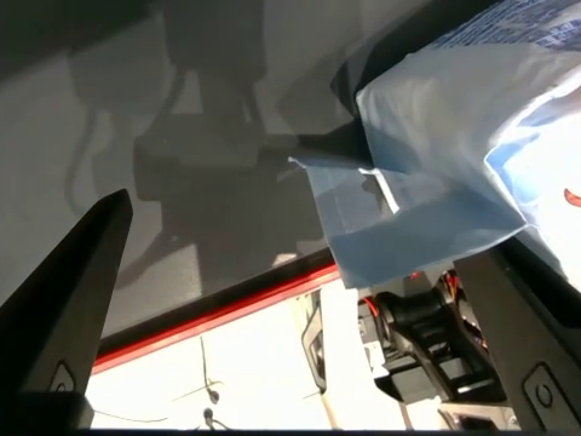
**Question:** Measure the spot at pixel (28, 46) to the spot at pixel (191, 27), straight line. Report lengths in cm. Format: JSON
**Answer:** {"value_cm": 7.8}

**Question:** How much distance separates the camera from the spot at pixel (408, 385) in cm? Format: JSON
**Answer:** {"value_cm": 109.4}

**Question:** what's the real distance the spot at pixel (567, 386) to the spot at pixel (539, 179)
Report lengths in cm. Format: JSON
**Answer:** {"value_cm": 4.0}

